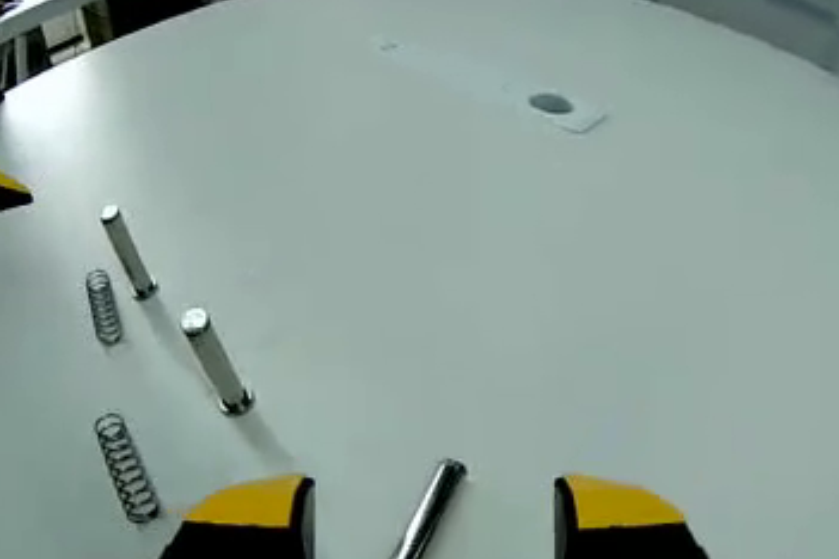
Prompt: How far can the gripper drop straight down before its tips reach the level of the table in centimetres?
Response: 6.4 cm

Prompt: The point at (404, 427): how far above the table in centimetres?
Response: 0.0 cm

